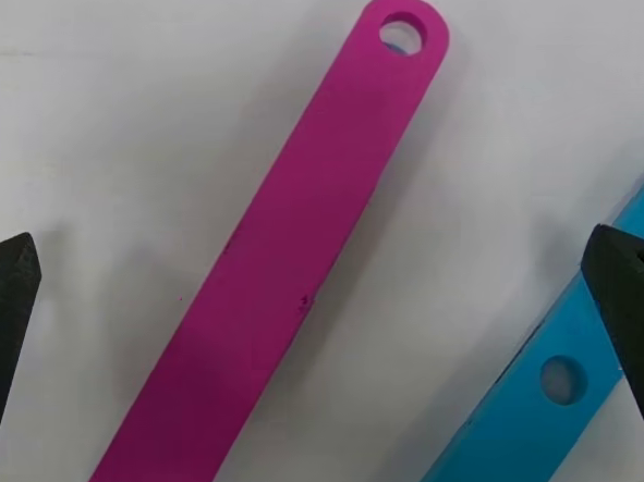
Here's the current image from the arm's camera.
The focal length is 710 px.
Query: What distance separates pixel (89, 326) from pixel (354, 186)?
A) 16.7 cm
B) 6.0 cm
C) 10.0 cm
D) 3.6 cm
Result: B)
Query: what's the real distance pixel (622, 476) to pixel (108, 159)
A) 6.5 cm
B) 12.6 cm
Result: B)
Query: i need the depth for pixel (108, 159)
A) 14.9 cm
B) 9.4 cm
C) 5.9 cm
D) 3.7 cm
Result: A)
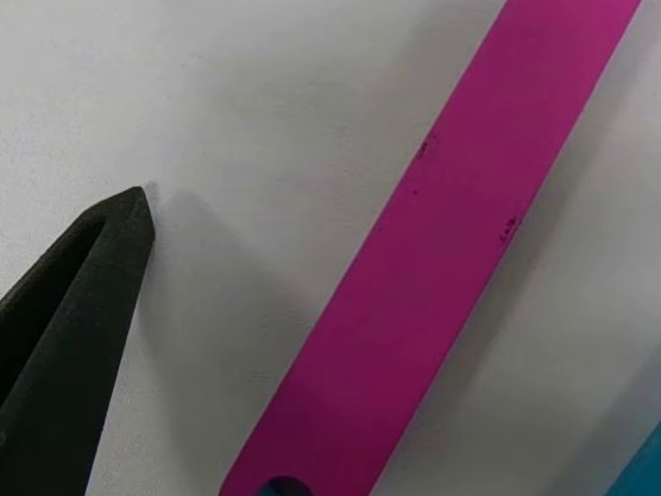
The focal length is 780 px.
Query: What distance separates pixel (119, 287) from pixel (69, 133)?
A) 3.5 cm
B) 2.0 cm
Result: A)
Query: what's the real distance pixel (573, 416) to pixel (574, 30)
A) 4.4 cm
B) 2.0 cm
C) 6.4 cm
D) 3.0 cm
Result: C)
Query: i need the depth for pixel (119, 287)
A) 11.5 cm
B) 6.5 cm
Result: A)
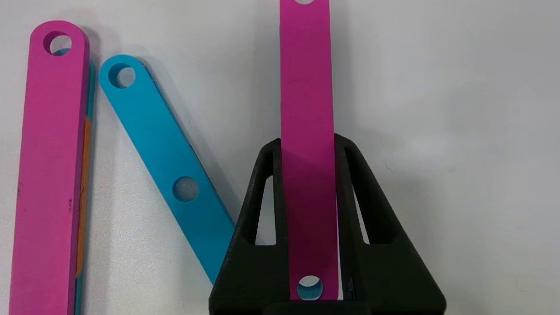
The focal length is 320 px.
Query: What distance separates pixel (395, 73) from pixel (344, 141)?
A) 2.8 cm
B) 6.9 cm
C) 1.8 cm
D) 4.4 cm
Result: D)
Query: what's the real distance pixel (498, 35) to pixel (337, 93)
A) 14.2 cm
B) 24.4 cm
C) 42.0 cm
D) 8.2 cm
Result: D)
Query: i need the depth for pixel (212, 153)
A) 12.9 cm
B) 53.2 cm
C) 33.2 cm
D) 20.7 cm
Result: A)
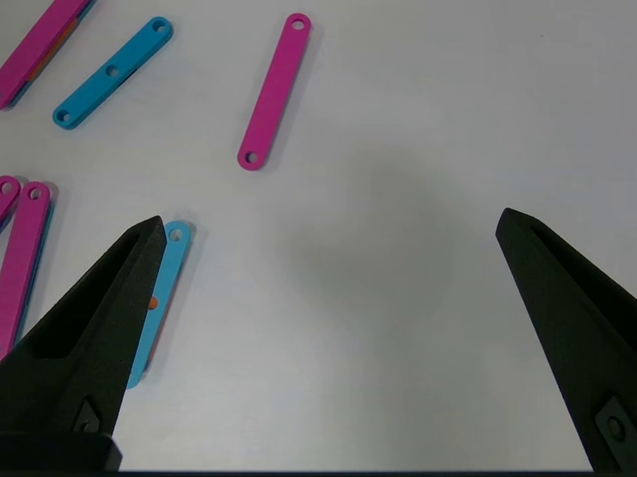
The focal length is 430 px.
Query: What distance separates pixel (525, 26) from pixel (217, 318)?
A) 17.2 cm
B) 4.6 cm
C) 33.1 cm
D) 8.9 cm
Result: C)
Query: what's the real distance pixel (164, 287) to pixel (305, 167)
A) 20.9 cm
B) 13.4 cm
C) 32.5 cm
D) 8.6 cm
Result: B)
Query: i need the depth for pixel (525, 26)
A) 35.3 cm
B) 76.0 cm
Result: A)
